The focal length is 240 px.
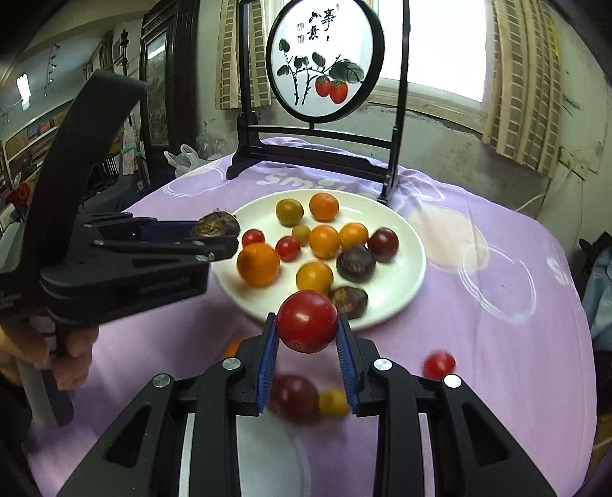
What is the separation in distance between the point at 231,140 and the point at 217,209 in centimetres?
118.3

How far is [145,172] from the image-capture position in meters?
1.472

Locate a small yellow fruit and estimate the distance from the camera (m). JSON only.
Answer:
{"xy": [333, 401], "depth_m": 0.151}

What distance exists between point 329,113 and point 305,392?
418mm

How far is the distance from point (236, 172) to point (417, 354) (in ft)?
1.665

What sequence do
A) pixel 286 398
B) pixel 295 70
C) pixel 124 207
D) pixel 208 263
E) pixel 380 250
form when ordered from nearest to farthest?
pixel 208 263
pixel 286 398
pixel 380 250
pixel 295 70
pixel 124 207

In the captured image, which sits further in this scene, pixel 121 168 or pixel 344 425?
pixel 121 168

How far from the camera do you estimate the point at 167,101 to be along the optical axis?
1031 mm

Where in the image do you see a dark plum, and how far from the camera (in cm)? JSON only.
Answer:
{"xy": [295, 396], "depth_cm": 14.3}

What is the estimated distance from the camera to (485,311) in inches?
8.52

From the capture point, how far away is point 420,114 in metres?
0.747

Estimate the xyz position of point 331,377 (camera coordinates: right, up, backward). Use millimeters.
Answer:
(21, -100, -184)

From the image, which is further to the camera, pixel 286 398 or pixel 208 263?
pixel 286 398

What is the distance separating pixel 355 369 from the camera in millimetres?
76

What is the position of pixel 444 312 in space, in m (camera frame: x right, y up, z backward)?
(0.154, -0.058, -0.227)

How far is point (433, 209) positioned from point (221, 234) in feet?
1.171

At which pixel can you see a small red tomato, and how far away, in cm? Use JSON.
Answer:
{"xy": [439, 365], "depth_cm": 16.5}

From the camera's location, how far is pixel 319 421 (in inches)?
6.11

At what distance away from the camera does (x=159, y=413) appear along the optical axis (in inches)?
1.85

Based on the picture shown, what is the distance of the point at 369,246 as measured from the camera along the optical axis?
274 millimetres

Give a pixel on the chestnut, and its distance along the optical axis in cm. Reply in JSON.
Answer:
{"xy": [216, 226], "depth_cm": 17.3}
